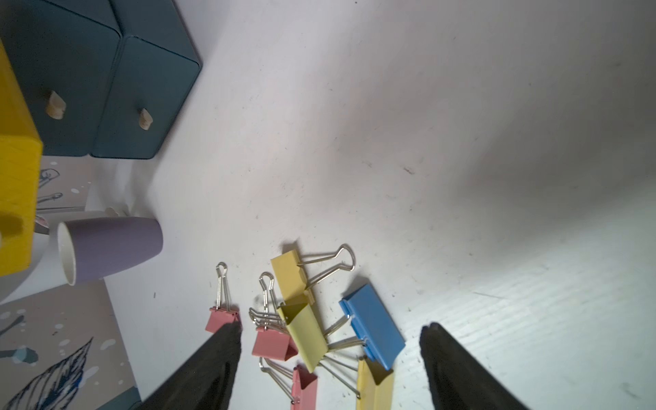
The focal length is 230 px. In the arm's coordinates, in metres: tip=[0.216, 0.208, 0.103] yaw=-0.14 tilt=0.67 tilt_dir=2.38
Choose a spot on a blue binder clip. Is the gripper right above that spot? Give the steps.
Blue binder clip: pixel (383, 343)
Going straight down, the gripper lands at: (398, 264)
Gap right in the image ≈ -0.003 m
Gap up in the image ≈ -0.051 m
Image right, in the arm's axes = (cos(yaw), sin(yaw)) = (cos(-0.14), sin(-0.14)) = (0.990, -0.140)
Image up, in the arm's axes = (-sin(yaw), cos(yaw)) = (0.140, 0.990)
Move = gap right × image right + gap up × image up = -0.003 × (0.990, -0.140) + (-0.051) × (0.140, 0.990) = (-0.010, -0.050) m
Target = tip + move = (0.216, 0.208) + (-0.010, -0.050) = (0.206, 0.158) m
Distance to move = √((-0.010)² + (-0.050)²) = 0.051 m
Lined up (within 0.02 m)? 0.051 ≥ 0.02, so no
